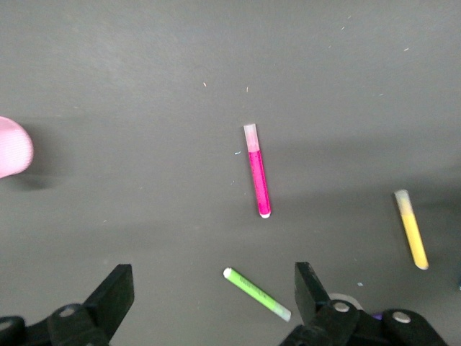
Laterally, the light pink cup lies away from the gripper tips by 27.4cm left.
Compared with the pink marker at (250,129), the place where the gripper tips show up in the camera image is lower.
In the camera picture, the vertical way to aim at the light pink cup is up.
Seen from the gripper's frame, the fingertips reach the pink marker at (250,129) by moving 3.3cm right, 10.5cm up and 21.2cm forward.
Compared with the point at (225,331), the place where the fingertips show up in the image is higher.
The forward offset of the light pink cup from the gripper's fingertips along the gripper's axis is 20.7cm.
